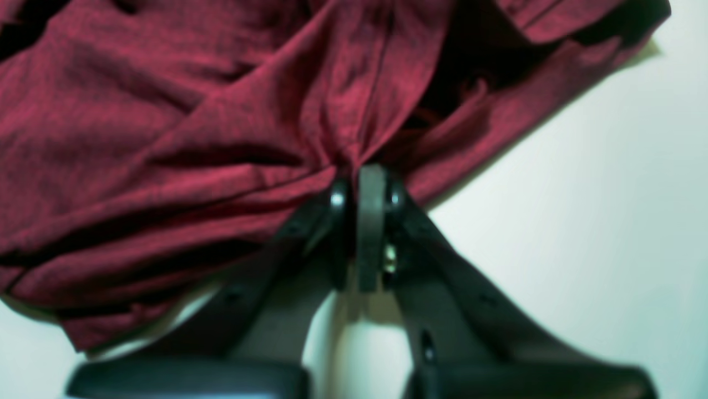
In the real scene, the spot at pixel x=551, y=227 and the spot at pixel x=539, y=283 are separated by three centimetres, point to point.
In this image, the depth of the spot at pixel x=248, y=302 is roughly six centimetres.
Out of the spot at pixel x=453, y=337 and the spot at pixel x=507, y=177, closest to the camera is the spot at pixel x=453, y=337.
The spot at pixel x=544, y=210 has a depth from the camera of fourteen centimetres.
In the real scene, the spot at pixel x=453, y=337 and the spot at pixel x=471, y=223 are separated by eight centimetres, point to point.
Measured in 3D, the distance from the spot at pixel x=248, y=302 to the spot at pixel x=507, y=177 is thirteen centimetres.
